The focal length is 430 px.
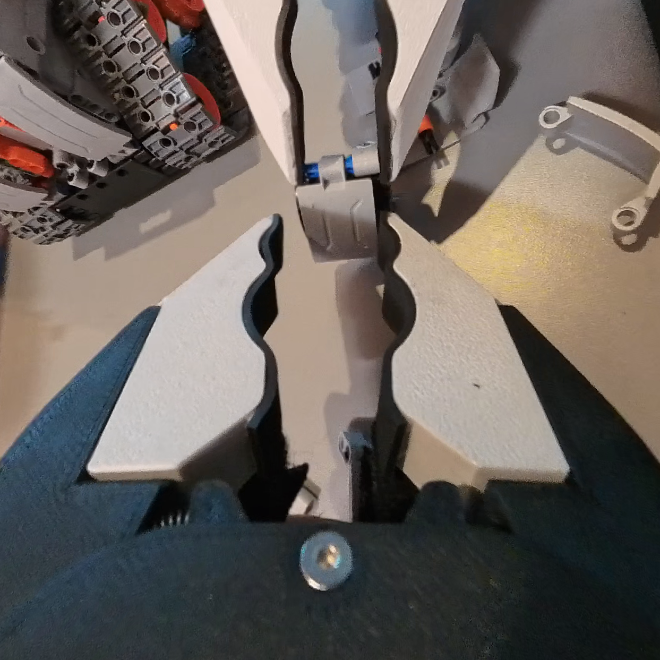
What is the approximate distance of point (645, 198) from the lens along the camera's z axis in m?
0.11

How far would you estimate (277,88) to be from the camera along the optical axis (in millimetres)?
105

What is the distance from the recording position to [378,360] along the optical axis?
172 millimetres

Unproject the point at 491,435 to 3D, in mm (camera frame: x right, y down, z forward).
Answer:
(25, 15, 70)

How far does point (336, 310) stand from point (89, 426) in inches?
4.70

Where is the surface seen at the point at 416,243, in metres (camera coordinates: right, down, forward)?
(0.023, -0.024, 0.112)

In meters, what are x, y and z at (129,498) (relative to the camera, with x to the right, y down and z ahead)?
(-0.028, 0.022, 0.064)

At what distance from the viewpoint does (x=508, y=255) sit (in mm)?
149

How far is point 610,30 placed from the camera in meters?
0.13

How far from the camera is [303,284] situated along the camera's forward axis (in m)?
0.19

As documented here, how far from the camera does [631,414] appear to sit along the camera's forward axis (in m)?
0.13

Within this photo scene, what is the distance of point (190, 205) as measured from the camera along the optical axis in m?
0.23

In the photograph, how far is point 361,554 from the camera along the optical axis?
0.06 meters
